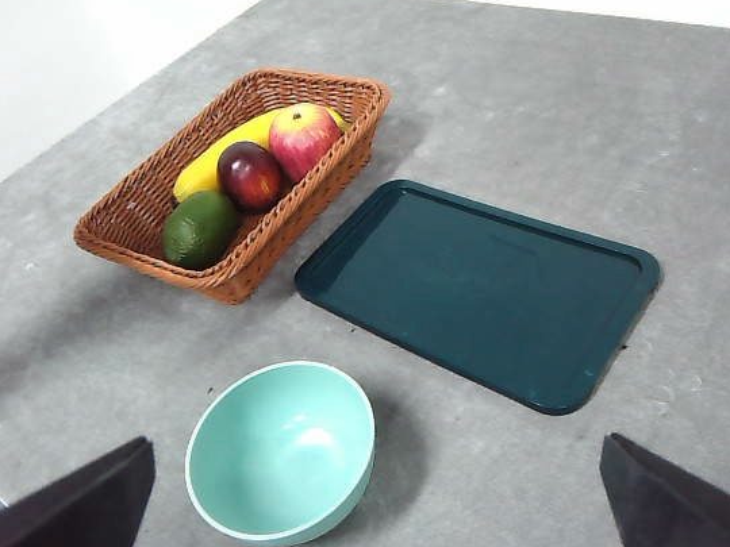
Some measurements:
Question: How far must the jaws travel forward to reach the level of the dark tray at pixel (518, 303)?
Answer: 13.3 inches ahead.

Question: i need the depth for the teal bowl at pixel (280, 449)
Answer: Approximately 16.7 inches.

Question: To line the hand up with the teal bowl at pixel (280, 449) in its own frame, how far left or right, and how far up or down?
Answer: The gripper should go 2.7 inches left and 6.8 inches down.

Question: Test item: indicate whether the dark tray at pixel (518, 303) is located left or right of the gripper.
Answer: Should be right.

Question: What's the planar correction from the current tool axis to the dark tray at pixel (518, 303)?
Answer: In the gripper frame, pointing the fingers straight at the dark tray at pixel (518, 303) calls for a shift of 4.3 inches right and 3.7 inches down.

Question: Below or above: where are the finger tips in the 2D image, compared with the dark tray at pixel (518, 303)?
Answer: The finger tips appear below the dark tray at pixel (518, 303) in the 2D image.

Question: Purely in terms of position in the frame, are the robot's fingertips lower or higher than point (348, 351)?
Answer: In the frame, the robot's fingertips appear lower than point (348, 351).

